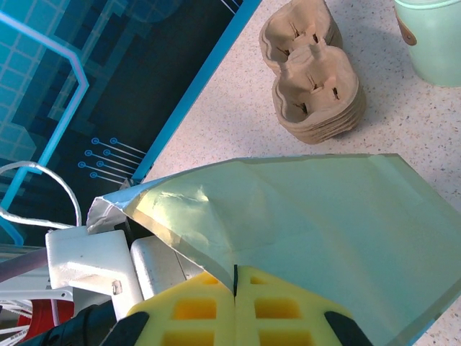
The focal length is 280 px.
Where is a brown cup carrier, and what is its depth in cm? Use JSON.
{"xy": [305, 21], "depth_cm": 42.9}
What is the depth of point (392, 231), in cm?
16.9
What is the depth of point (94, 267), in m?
0.11
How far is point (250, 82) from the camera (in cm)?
57.3
